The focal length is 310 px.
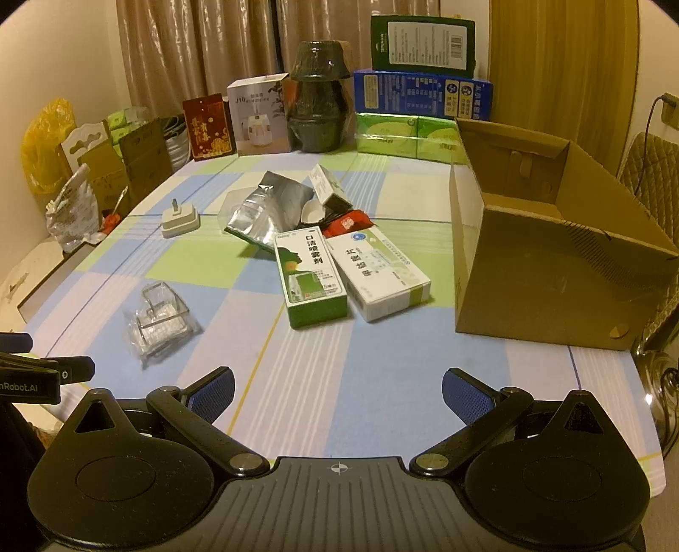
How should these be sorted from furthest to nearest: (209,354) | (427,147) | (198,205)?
(427,147), (198,205), (209,354)

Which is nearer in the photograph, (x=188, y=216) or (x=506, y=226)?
(x=506, y=226)

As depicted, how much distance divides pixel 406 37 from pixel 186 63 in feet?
4.648

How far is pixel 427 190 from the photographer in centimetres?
49.2

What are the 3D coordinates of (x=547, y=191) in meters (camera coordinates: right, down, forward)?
(0.357, -0.175, 0.437)

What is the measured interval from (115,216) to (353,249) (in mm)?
1133

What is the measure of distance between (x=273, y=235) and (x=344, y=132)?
41.0 cm

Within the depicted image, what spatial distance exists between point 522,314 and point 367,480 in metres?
0.242

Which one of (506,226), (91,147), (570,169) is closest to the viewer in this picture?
(506,226)

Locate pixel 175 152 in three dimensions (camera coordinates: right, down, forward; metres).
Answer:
(-0.828, -0.720, 1.354)

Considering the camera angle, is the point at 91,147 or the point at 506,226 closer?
the point at 506,226

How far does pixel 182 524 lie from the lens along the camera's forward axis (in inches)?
1.45

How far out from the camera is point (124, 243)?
1.440ft

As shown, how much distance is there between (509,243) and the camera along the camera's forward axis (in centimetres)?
20.3

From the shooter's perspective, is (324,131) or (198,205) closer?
(198,205)

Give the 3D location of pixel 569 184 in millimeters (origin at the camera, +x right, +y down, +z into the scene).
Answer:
(369, -175, 387)

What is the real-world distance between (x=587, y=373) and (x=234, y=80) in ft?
5.893

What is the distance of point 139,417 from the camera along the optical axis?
7.2 centimetres

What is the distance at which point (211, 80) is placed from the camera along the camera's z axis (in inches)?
51.18

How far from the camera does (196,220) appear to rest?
17.63 inches

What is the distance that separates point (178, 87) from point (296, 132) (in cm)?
137.6

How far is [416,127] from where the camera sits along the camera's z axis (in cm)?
55.0

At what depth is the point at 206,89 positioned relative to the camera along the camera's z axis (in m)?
1.344
